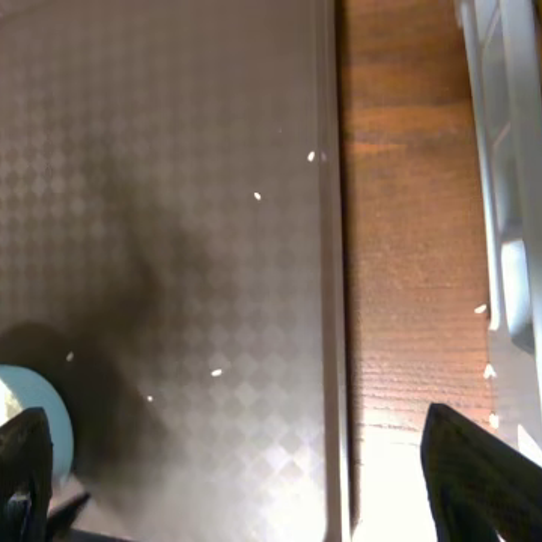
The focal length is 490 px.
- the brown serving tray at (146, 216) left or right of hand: left
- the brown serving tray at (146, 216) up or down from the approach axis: down
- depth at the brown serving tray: 32.1 centimetres
